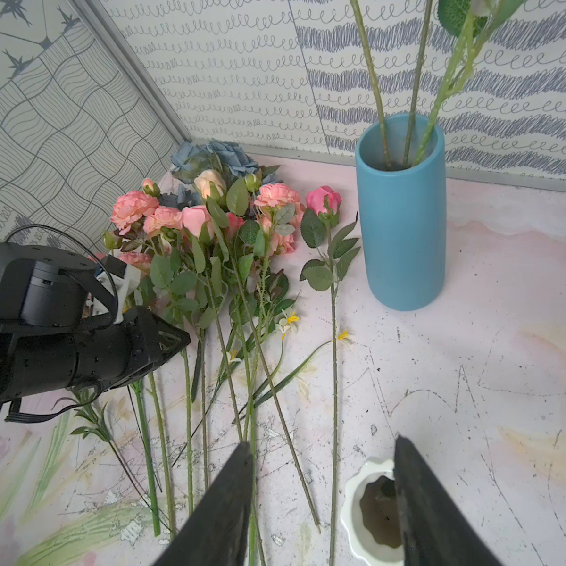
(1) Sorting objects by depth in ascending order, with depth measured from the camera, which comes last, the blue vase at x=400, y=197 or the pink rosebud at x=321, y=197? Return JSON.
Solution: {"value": "the pink rosebud"}
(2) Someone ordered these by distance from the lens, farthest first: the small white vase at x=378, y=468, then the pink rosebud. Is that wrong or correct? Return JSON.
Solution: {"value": "wrong"}
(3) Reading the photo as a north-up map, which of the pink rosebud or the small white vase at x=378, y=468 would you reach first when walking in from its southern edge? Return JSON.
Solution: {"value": "the small white vase"}
